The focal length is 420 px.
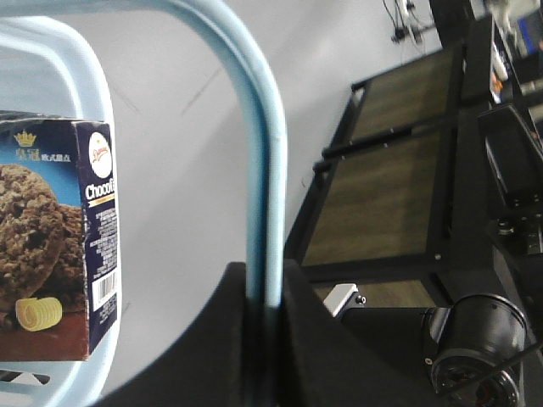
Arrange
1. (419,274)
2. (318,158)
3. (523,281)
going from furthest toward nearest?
(318,158)
(419,274)
(523,281)

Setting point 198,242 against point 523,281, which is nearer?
point 523,281

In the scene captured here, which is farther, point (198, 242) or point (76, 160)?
point (198, 242)

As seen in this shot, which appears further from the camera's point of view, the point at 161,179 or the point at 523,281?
the point at 161,179

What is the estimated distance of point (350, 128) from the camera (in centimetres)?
209.8

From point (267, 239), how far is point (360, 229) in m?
1.402

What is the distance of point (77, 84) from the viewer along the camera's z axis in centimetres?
21.8

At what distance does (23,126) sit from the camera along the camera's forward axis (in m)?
0.196

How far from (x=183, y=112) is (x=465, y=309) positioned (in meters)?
1.182

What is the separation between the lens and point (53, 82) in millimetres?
214

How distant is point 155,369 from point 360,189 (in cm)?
160.3

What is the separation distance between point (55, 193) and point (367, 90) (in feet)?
7.505

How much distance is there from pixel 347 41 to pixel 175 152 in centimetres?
163.7

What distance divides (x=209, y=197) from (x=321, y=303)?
1.324m

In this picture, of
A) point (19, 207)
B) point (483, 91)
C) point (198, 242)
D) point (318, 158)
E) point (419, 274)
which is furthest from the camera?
point (318, 158)

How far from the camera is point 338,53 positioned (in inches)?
95.04

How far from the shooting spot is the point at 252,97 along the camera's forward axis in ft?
0.299

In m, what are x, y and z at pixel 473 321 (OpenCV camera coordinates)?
(0.176, 0.114, 0.352)

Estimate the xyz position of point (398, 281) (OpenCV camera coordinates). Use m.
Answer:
(0.403, 0.281, 1.237)

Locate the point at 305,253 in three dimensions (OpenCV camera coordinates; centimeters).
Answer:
(16.1, 25.0, 154.3)

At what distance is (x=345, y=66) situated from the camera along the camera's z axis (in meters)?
2.451

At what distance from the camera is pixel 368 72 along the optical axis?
8.838 feet

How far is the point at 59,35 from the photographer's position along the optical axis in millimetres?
224
